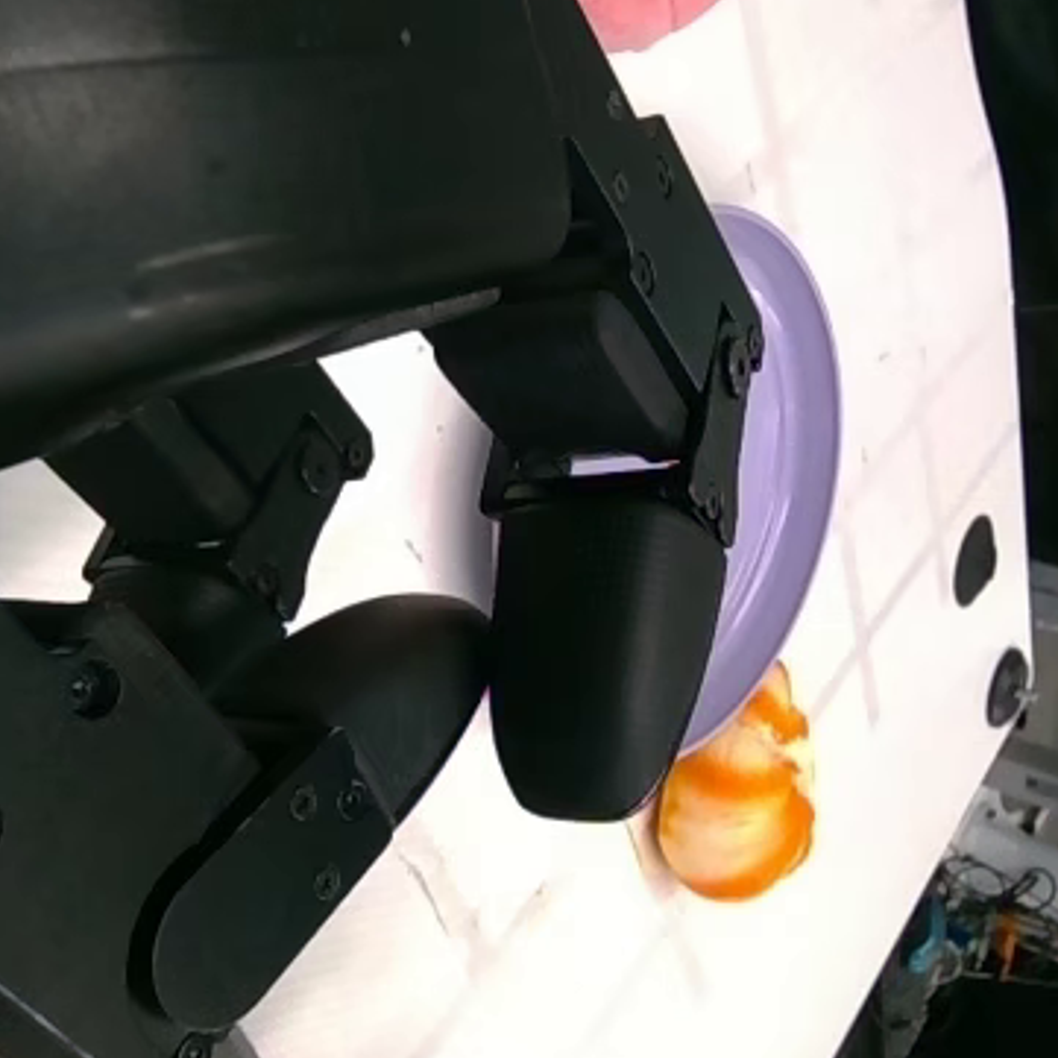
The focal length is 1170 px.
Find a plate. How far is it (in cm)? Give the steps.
Pixel: (766, 449)
Edges: (756, 676), (783, 235)
Span in the image = √((783 − 756)² + (676 − 235)²) = 442 px
Actual span ≈ 17.0 cm
Distance from the camera = focal length × actual span ÷ span in the image = 1170 × 17.0 ÷ 442 = 45.0 cm
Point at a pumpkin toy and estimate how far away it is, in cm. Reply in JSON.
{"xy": [737, 789], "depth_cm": 44.8}
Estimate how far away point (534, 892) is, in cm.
40.9
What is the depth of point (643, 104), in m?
0.365
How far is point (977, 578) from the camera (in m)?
0.708
